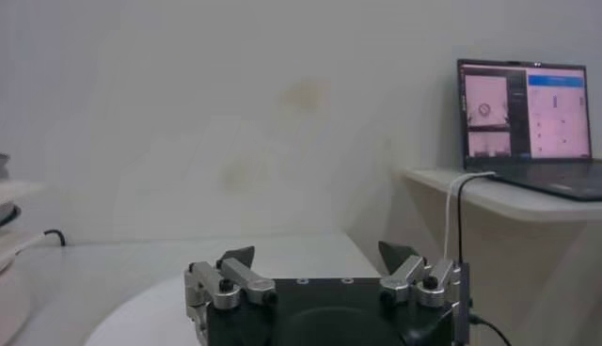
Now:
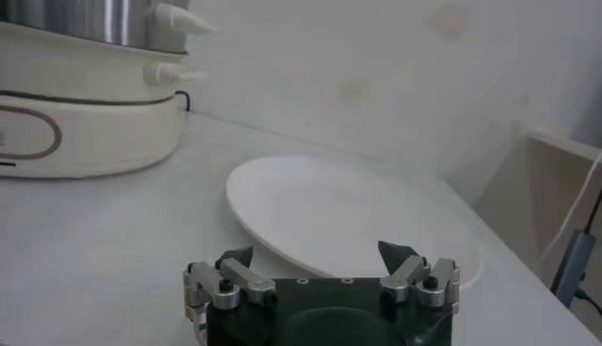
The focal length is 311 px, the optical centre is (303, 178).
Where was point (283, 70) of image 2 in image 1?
[158, 178]
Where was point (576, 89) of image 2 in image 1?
[423, 127]
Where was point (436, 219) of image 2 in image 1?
hidden
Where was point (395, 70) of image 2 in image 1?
[267, 151]
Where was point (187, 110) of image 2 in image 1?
[63, 245]
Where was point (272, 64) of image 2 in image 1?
[144, 175]
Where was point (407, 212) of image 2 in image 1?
hidden
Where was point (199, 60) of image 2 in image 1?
[63, 191]
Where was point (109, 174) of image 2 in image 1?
out of view
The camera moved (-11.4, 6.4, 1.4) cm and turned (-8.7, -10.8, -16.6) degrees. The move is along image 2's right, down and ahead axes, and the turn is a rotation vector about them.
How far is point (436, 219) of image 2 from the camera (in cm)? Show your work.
In image 1: hidden, so can't triangulate
Estimated depth: about 43.3 cm
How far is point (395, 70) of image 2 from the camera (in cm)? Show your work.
In image 1: (267, 151)
Lens distortion: small
Without the rotation = (267, 151) rotated by (8.7, 10.8, 16.6) degrees = (341, 102)
Disparity in x = 341 - 395 = -54 px
Pixels from centre = 341 - 303 = 38 px
Depth = (focal length * move right - pixels from centre * move ahead) / disparity = (311 * (-11.4) - 38 * 1.4) / (-54) = (-3545.4 - 53.2) / (-54) = -3598.6 / (-54) = 66.6 cm
